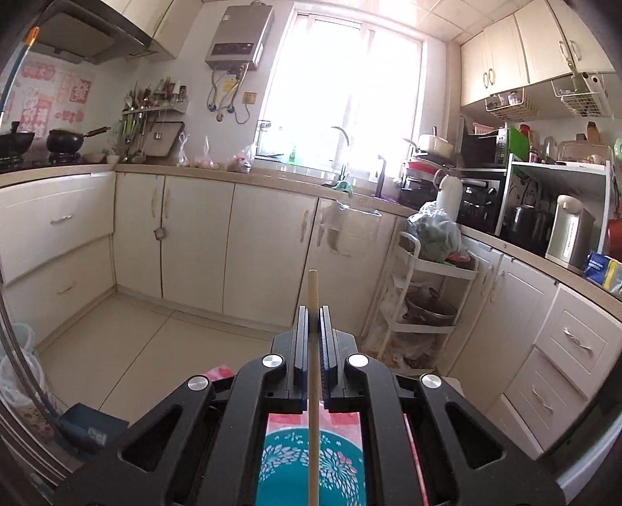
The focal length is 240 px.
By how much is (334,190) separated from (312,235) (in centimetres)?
22.2

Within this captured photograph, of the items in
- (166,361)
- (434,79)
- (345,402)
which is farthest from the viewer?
(434,79)

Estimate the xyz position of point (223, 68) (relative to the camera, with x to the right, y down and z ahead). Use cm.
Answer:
(-58.6, -126.0, 120.0)

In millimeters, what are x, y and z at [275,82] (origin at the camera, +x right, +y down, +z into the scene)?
(-237, -1187, 1353)

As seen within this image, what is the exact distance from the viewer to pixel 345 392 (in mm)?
67

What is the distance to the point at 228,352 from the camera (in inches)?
40.04

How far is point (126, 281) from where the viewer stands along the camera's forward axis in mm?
1110

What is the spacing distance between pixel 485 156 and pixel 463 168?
0.605 ft

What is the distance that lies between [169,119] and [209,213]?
38.73 inches

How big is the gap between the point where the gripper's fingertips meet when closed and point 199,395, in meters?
0.080

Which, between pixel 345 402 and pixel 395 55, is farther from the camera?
pixel 395 55

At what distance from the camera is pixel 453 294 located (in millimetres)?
1012

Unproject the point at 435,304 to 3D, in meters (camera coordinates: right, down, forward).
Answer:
(0.589, 0.242, 0.984)

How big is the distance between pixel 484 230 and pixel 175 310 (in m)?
1.760

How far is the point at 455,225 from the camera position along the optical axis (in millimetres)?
804

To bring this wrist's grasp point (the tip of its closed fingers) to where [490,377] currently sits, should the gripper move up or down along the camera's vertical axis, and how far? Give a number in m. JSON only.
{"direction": "down", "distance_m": 0.455}

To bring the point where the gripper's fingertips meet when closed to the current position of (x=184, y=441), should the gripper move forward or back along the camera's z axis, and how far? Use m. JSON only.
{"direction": "back", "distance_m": 0.091}

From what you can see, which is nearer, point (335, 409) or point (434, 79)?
point (335, 409)

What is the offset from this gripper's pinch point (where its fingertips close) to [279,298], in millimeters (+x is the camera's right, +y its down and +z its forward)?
(-146, 188, 1015)

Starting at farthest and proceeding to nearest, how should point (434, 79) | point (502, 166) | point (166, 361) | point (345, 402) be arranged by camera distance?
point (434, 79)
point (502, 166)
point (166, 361)
point (345, 402)

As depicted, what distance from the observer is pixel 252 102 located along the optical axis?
1338 mm

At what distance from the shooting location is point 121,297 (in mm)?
1114

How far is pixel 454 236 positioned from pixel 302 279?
0.696 m

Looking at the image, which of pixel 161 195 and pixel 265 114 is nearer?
pixel 161 195

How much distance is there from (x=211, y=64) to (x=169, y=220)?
111.3cm

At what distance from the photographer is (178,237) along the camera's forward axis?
1.040 meters

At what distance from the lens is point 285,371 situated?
75 millimetres
